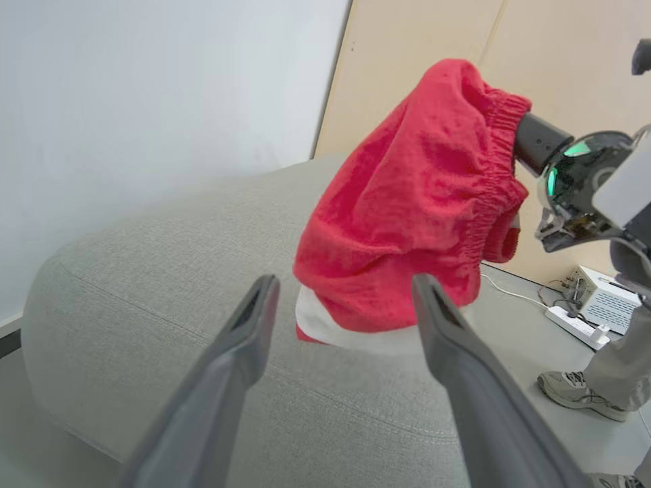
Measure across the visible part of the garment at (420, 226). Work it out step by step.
True size ≈ 9.5 cm
Edges: (346, 160), (480, 279)
Size in the image = sqrt((480 - 346)^2 + (279 - 160)^2) = 179 px
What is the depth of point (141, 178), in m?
0.717
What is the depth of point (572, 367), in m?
1.117
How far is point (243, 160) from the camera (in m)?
1.026
